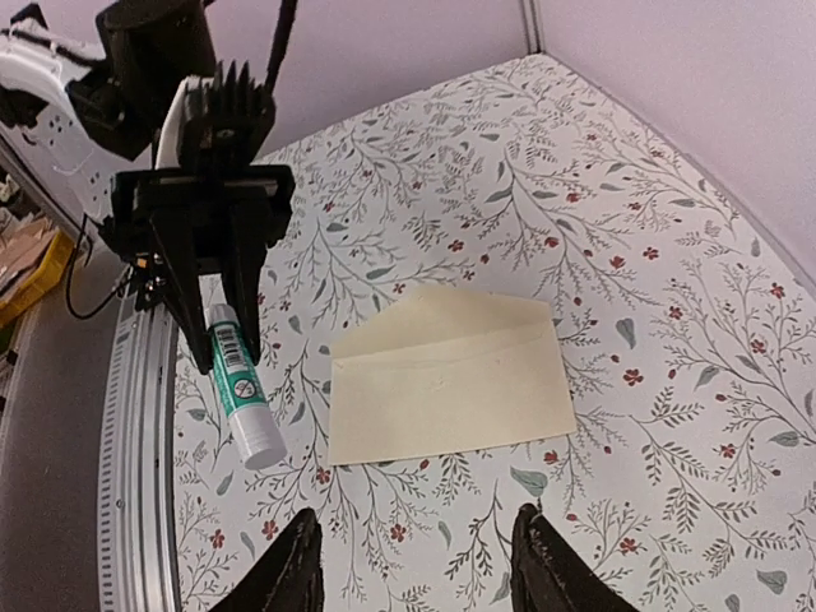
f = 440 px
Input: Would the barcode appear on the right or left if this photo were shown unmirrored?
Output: Left
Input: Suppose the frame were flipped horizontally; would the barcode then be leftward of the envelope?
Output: No
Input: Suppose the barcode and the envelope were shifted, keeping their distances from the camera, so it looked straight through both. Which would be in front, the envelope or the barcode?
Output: The barcode
